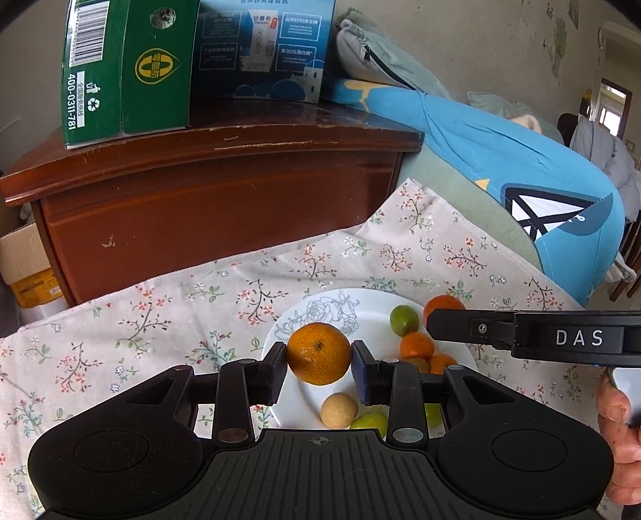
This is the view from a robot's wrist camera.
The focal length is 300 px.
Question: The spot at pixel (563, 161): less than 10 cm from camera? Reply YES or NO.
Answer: NO

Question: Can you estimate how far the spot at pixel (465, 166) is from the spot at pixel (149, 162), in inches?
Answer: roughly 14.0 in

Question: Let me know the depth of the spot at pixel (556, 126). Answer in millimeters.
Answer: That's 1331 mm.

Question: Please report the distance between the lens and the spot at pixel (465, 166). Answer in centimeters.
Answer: The depth is 33.3 cm.

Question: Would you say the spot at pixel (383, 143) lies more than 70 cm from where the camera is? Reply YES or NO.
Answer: NO

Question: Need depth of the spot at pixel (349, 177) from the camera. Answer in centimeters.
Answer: Around 36.8 cm.

